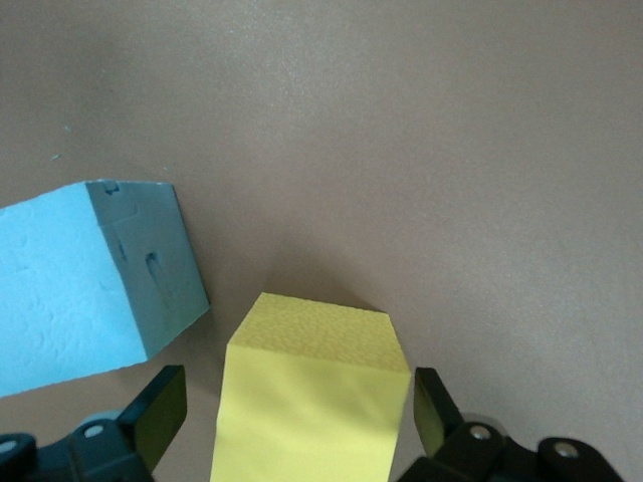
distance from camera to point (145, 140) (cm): 17.5
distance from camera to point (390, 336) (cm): 15.2
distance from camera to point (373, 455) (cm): 12.3
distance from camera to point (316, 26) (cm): 16.6
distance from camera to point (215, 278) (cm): 18.4
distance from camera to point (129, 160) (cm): 17.7
